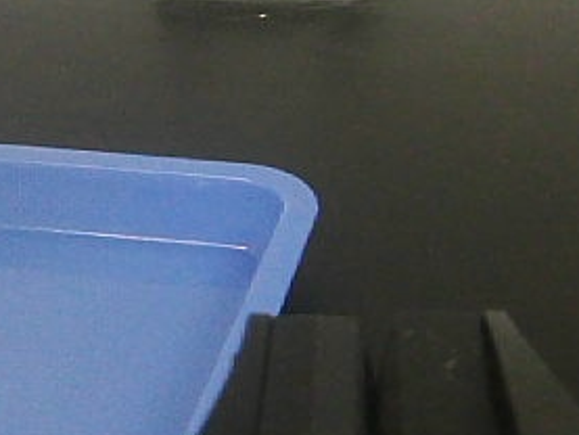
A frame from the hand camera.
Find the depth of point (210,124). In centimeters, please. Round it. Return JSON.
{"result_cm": 55}
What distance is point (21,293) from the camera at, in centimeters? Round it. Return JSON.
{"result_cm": 43}
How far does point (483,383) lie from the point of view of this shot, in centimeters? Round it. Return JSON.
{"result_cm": 10}
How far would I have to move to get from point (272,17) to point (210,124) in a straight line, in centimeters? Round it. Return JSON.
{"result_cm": 16}
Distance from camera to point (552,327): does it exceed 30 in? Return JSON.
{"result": false}
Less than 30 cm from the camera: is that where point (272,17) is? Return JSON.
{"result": false}
